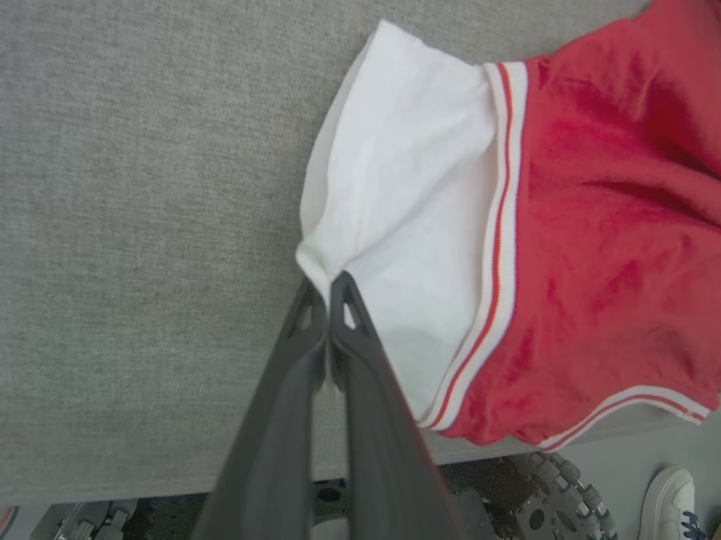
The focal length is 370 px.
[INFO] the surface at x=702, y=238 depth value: 21.2 cm
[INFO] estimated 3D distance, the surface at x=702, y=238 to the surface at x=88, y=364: 29.5 cm
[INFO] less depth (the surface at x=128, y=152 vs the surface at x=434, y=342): the surface at x=128, y=152
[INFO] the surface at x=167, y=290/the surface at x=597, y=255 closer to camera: the surface at x=167, y=290
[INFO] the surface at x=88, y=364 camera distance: 11.0 cm
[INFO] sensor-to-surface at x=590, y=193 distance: 18.3 cm
